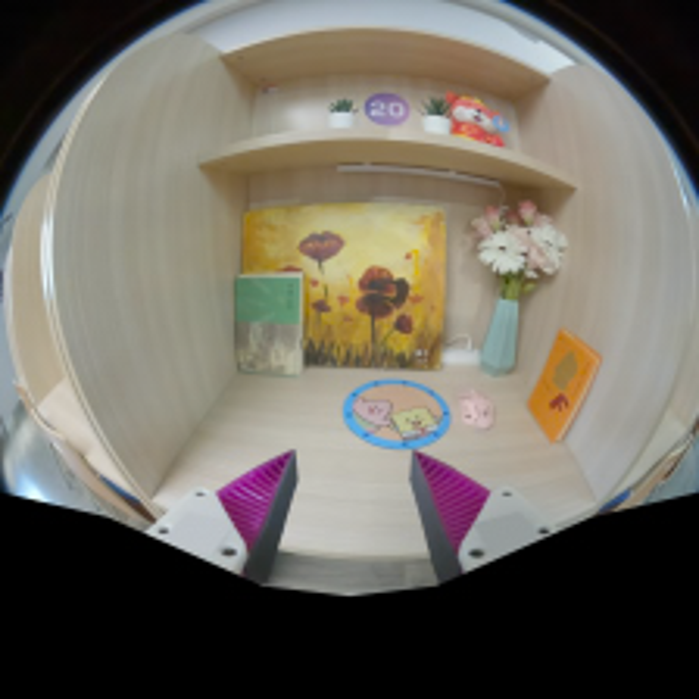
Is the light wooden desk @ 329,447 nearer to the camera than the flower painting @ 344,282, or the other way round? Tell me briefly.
Going with the light wooden desk.
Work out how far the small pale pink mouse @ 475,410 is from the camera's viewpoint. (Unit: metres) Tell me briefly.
About 0.475 meters.
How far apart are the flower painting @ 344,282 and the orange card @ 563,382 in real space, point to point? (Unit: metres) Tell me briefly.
approx 0.523 meters
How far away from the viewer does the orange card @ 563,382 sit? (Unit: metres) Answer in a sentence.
Its depth is about 0.396 meters.
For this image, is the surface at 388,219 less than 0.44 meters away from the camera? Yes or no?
No.
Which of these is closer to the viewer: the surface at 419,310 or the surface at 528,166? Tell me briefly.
The surface at 528,166.
